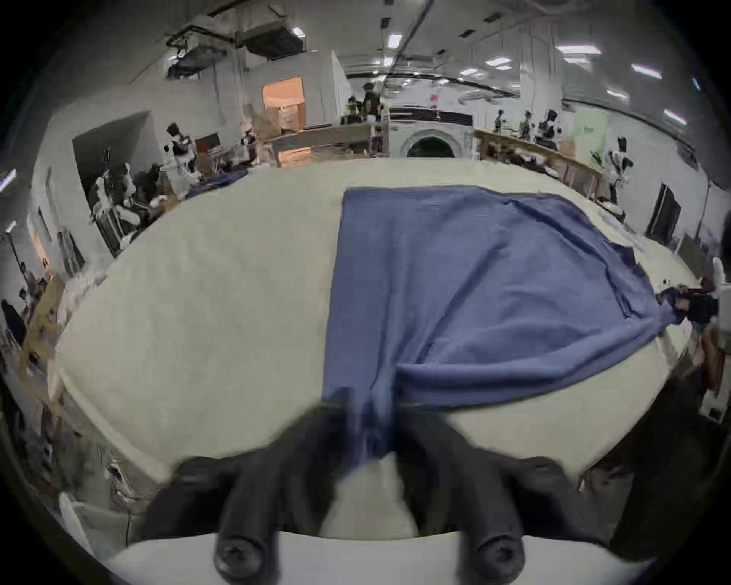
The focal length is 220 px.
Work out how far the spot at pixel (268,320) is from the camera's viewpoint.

About 20.2 centimetres

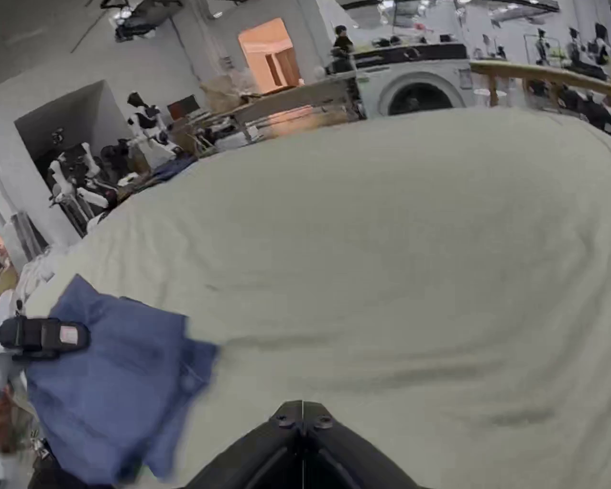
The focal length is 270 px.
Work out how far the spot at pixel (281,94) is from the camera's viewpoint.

About 141.4 centimetres

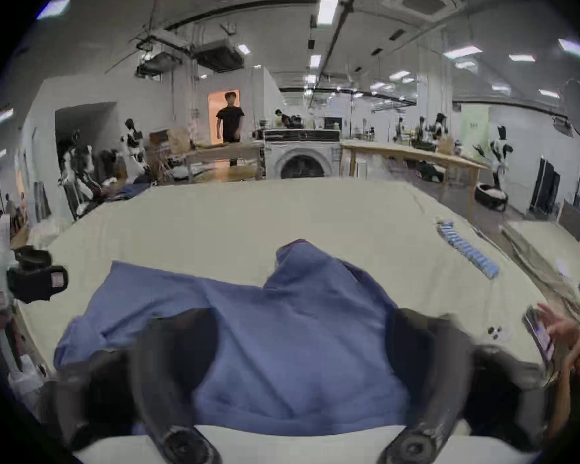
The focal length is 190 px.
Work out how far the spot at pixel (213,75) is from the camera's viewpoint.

About 438.6 centimetres

